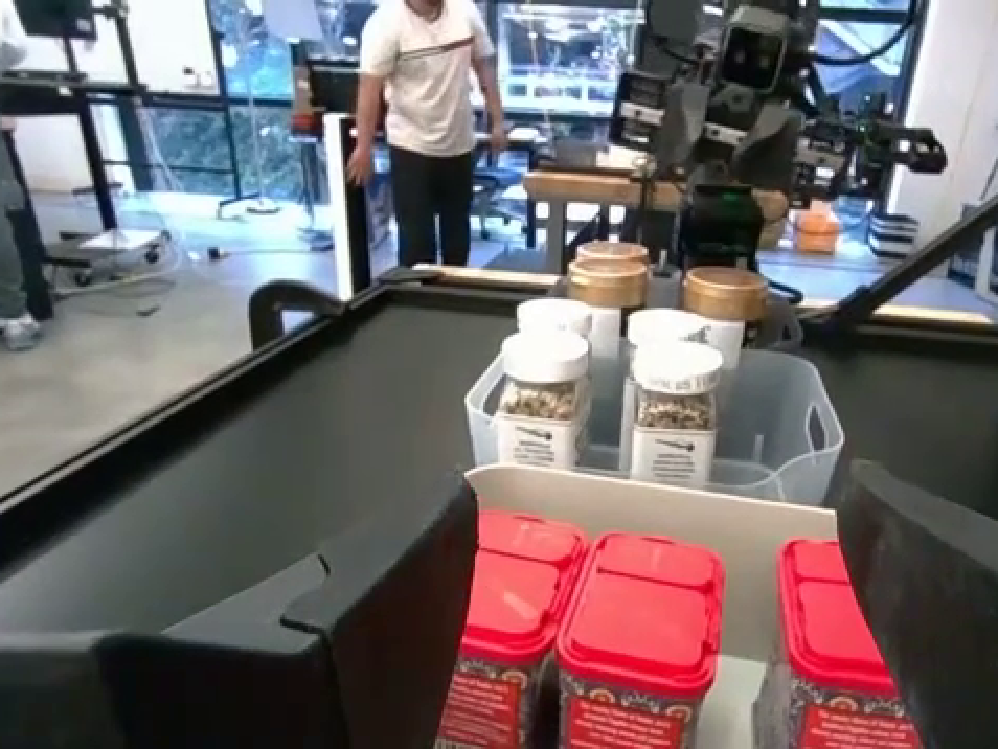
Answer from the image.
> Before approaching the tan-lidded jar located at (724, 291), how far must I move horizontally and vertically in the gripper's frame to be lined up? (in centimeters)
right by 7.5 centimeters / down by 4.1 centimeters
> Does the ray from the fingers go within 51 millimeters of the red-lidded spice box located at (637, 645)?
no
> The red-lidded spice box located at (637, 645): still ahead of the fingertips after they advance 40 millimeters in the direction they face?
yes
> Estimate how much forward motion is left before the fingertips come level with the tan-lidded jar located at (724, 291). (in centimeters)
34.5 centimeters
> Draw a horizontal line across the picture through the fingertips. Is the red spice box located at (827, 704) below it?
yes
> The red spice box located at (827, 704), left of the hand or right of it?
right
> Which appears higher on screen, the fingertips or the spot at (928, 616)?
the fingertips
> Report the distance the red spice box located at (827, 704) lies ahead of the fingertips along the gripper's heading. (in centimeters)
5.9 centimeters
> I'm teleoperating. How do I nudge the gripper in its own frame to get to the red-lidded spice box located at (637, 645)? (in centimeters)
right by 0.2 centimeters / down by 8.6 centimeters / forward by 6.5 centimeters
